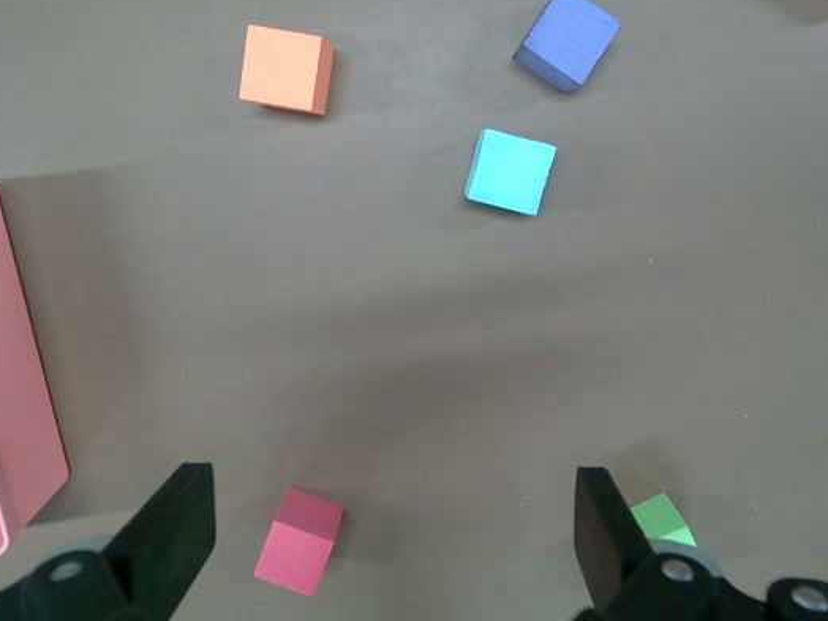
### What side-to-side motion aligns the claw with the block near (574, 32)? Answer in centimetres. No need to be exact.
12 cm right

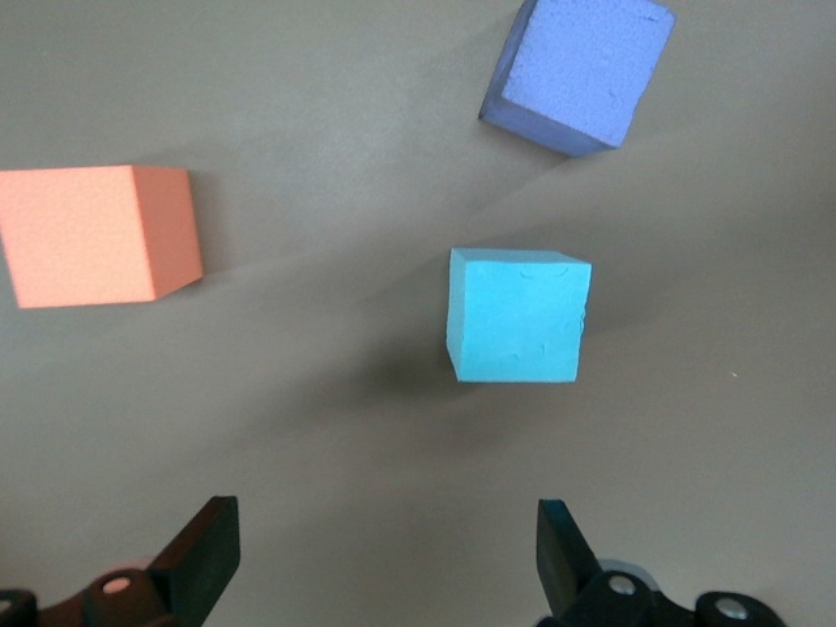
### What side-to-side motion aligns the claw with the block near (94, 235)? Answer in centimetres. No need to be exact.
13 cm left

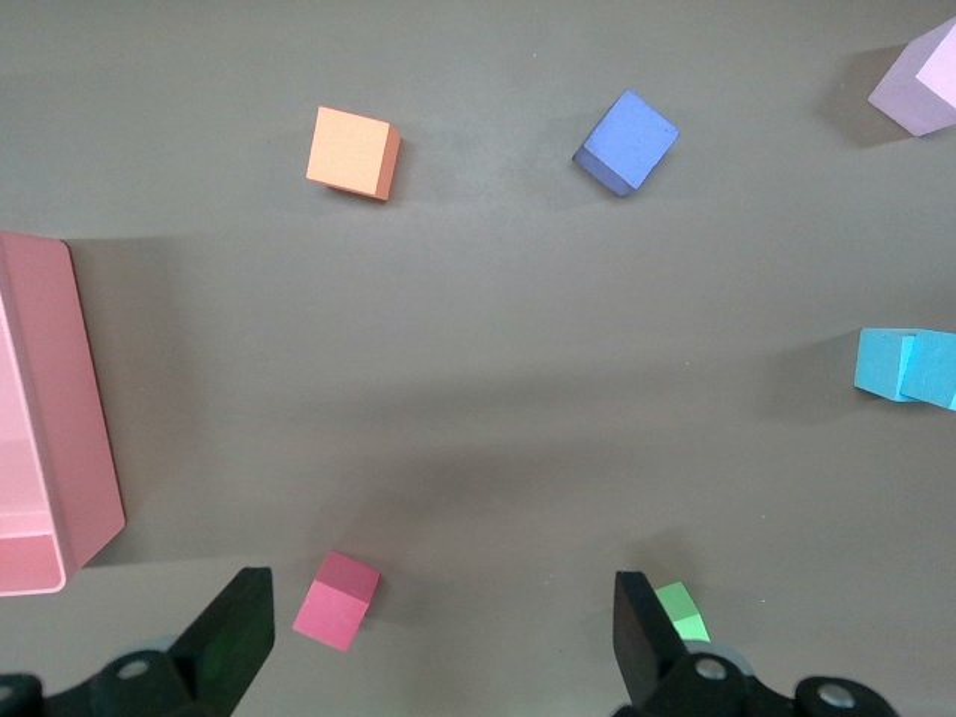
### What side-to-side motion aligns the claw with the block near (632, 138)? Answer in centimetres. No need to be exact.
13 cm right

